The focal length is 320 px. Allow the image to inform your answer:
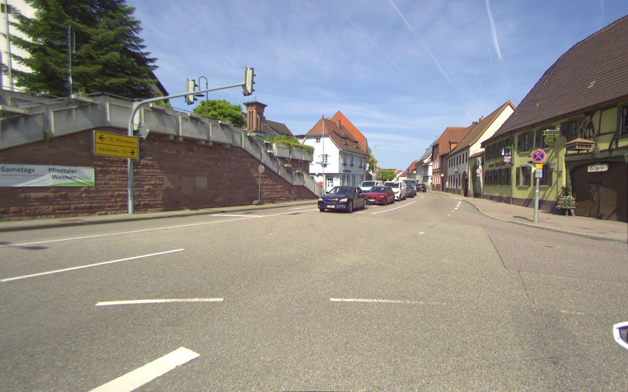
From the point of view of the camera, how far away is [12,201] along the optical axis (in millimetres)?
12000

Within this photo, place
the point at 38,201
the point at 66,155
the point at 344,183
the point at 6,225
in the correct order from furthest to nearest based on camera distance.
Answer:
1. the point at 344,183
2. the point at 66,155
3. the point at 38,201
4. the point at 6,225

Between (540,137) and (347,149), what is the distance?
24.6m

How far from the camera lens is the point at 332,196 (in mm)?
17738

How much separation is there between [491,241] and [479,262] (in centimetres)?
293

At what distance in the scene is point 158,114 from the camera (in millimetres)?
16350

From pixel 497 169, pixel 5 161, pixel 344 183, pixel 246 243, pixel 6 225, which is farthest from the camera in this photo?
pixel 344 183

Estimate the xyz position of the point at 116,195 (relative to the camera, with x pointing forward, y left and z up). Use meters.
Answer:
(15.18, 9.41, 0.11)

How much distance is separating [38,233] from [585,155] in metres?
27.3

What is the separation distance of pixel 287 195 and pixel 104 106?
53.2 ft

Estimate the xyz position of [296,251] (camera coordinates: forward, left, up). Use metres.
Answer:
(7.04, 0.43, -1.12)

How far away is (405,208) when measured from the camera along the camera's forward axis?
1979cm

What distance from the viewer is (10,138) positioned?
11.8 metres

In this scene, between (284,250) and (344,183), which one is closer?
(284,250)

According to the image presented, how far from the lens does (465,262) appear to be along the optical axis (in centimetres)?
653

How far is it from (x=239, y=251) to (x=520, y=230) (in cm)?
1064

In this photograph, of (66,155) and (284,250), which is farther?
(66,155)

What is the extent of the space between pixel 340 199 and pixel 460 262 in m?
11.2

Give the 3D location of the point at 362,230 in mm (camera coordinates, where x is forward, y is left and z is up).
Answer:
(10407, -1504, -1000)

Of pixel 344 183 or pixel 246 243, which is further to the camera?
pixel 344 183

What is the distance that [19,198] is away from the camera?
12198 mm

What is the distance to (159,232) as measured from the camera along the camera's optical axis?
9.10 m

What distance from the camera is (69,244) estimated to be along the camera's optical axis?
22.8 ft
